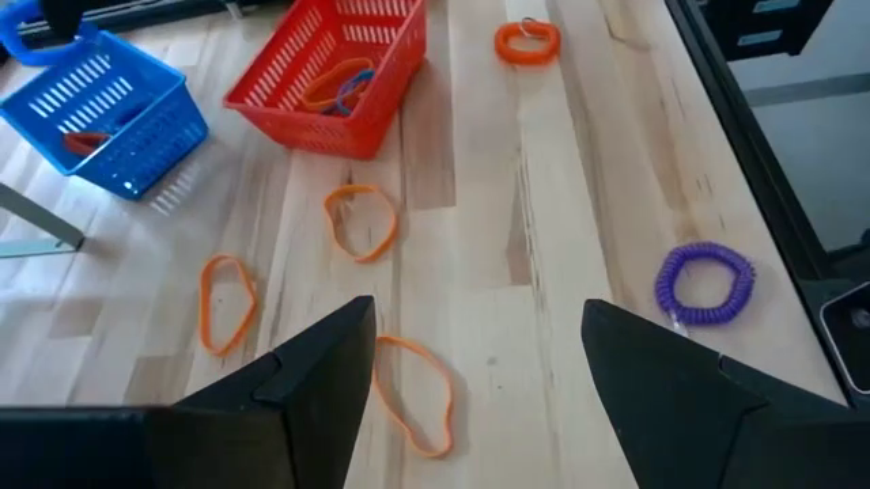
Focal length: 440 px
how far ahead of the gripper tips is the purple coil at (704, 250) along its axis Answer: 13.6 centimetres
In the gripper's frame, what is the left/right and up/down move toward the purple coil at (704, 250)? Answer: right: 14.0 centimetres, then down: 3.1 centimetres
